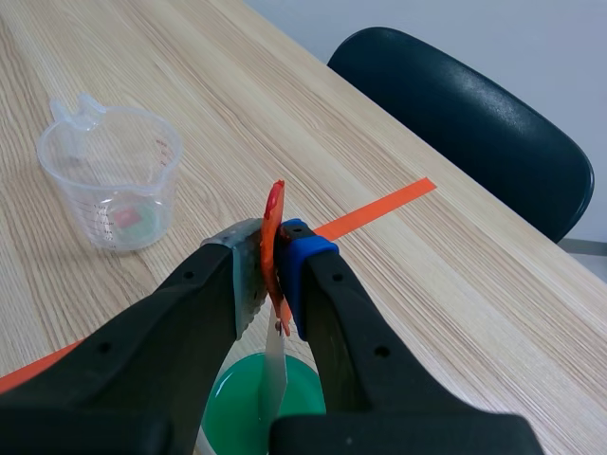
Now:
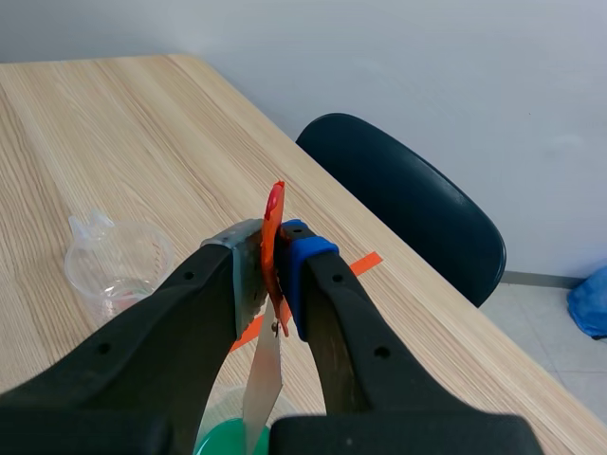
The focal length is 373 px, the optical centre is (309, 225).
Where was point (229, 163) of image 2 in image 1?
[252, 81]
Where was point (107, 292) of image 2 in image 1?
[103, 204]
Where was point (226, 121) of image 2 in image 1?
[247, 42]
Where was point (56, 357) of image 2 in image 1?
[37, 277]
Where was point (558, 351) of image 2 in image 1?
out of view
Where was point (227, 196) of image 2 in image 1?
[249, 113]
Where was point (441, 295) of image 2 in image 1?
[511, 228]
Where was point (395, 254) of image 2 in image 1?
[451, 182]
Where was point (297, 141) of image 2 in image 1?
[329, 63]
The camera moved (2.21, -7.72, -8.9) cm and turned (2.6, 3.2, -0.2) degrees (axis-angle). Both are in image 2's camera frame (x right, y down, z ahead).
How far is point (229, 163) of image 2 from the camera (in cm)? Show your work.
Match in image 1: (252, 81)
Lens distortion: small
Corrected for the turn = (252, 81) rotated by (-2.6, -3.2, 0.2) degrees = (232, 99)
Shift in y = 99 − 163 = -64 px
Pixels from centre = 99 − 225 = -126 px
Depth = (focal length × move down − pixels from centre × move ahead) / shift = (373 × (-7.72) − (-126) × (-8.9)) / (-64) = (-2879.56 − 1121.4) / (-64) = -4000.96 / (-64) = 62.5 cm
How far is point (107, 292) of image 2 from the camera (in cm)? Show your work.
Match in image 1: (103, 204)
Lens distortion: small
Corrected for the turn = (103, 204) rotated by (-2.6, -3.2, 0.2) degrees = (75, 220)
Shift in y = 220 − 292 = -72 px
Pixels from centre = 220 − 225 = -5 px
Depth = (focal length × move down − pixels from centre × move ahead) / shift = (373 × (-7.72) − (-5) × (-8.9)) / (-72) = (-2879.56 − 44.5) / (-72) = -2924.06 / (-72) = 40.6 cm
